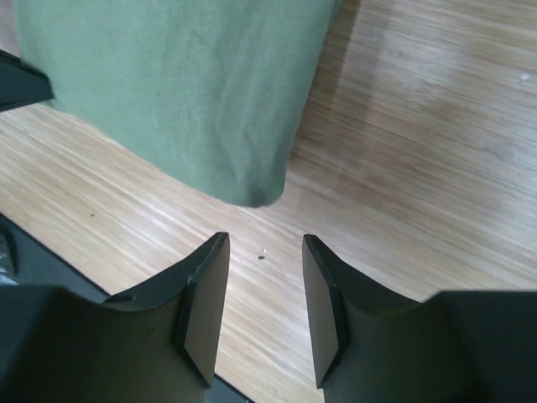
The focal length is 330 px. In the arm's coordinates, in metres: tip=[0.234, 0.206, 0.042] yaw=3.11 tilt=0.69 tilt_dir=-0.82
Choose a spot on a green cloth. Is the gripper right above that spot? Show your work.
Green cloth: at (198, 84)
Going straight down, the gripper lands at: (292, 215)
Error right in the picture ~ -0.037 m
Error up in the picture ~ 0.066 m
Picture right, in the arm's axes = (cos(yaw), sin(yaw)) = (cos(3.11), sin(3.11)) = (-1.000, 0.032)
Picture up, in the arm's axes = (-sin(yaw), cos(yaw)) = (-0.032, -1.000)
Move = error right * picture right + error up * picture up = -0.037 * (-1.000, 0.032) + 0.066 * (-0.032, -1.000) = (0.035, -0.067) m
Goal = tip + move = (0.234, 0.206) + (0.035, -0.067) = (0.269, 0.139) m
Length of the move = sqrt(0.035**2 + (-0.067)**2) = 0.076 m
Lined up (within 0.02 m)? 0.076 >= 0.02, so no
